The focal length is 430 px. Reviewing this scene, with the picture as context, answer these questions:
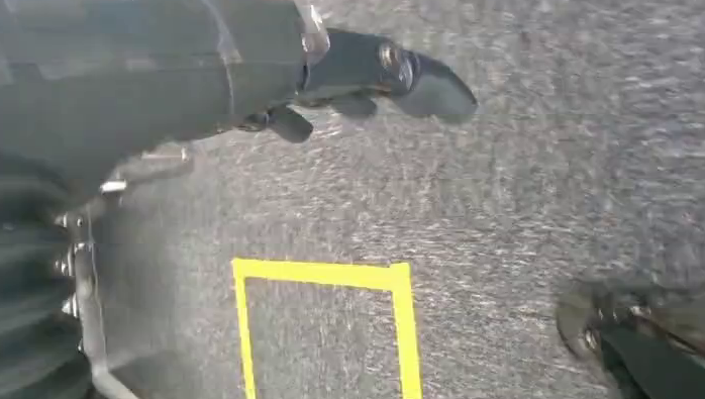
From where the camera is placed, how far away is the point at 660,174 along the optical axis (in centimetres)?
45.3

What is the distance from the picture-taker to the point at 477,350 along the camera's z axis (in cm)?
60.8

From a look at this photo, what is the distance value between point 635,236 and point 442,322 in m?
0.294

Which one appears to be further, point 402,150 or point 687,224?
point 402,150

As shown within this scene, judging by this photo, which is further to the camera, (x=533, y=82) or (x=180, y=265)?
(x=180, y=265)

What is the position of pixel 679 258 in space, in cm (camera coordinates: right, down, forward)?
(35.0, 6.3, 44.1)

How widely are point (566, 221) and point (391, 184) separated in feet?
0.932

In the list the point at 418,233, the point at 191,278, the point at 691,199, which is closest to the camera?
the point at 691,199

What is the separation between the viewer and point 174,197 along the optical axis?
126.6 cm

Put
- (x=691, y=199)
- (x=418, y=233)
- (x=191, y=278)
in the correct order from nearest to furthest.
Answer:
(x=691, y=199)
(x=418, y=233)
(x=191, y=278)

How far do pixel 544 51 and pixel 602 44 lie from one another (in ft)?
0.222

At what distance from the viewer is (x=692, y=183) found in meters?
0.433

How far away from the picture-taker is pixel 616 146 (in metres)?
0.483

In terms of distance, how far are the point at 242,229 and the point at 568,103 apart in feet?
2.456

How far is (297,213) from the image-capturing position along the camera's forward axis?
0.888 metres

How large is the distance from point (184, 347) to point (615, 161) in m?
1.181

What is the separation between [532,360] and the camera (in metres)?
0.552

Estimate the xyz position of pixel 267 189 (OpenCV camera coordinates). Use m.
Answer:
(-0.185, -0.021, 0.957)

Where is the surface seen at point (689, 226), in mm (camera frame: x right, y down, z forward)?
(356, 29, 434)

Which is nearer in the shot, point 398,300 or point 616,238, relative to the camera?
point 616,238

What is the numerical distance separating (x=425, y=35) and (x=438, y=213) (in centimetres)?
27.4

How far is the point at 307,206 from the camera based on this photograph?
34.01 inches

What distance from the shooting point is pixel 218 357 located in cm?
110.9
